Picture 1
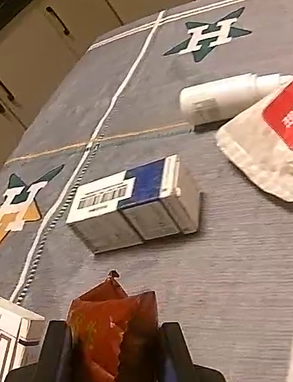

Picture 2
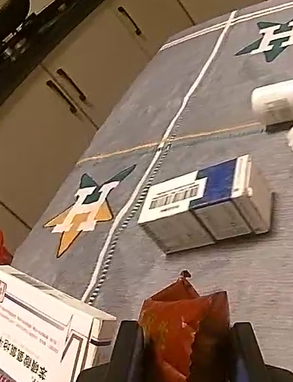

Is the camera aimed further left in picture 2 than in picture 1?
Yes
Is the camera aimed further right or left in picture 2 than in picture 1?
Left
